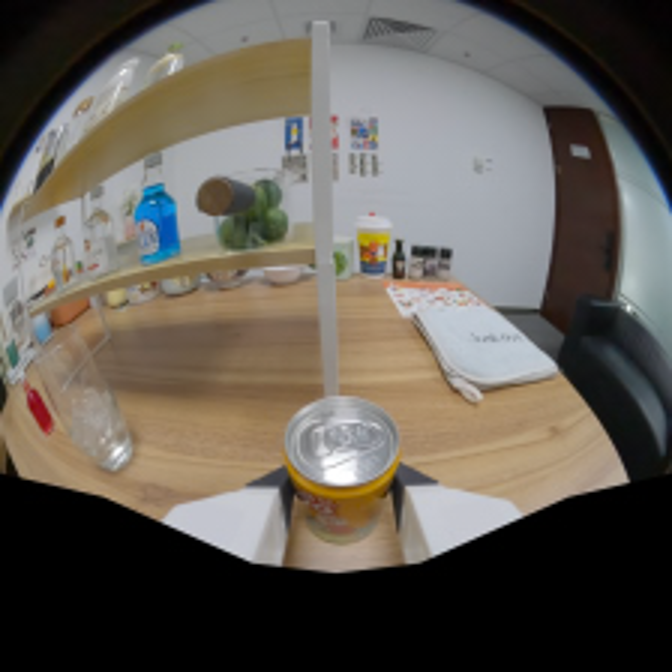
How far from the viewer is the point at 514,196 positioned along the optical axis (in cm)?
165.3

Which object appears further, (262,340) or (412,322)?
(412,322)

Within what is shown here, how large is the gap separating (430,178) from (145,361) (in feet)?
6.816

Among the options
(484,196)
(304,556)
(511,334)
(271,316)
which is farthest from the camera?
(484,196)

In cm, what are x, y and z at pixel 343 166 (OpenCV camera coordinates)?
(5.3, -123.4, 159.5)

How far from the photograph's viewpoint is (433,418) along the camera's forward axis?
0.238 m

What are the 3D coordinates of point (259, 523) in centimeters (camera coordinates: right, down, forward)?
(-2.5, 6.1, 6.7)

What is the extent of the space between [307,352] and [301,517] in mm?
218

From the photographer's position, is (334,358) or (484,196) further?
(484,196)

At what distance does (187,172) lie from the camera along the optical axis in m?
1.489

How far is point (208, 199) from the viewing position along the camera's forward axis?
97 mm

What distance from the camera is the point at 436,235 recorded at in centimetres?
186.0

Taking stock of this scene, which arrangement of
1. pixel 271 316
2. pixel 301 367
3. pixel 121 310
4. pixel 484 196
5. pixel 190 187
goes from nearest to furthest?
pixel 301 367 < pixel 271 316 < pixel 121 310 < pixel 190 187 < pixel 484 196

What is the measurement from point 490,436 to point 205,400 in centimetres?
30.0

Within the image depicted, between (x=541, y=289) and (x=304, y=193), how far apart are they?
249.7cm

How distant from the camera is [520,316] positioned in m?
2.150

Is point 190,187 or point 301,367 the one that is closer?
point 301,367

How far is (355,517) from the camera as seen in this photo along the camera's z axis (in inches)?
3.96

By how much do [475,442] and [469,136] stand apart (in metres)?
2.326

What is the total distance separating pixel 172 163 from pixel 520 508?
247.6 centimetres

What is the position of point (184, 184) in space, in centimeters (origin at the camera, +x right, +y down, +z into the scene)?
(-119.7, -121.3, 153.6)

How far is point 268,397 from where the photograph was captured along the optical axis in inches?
10.58

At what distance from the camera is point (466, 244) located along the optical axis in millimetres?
1895
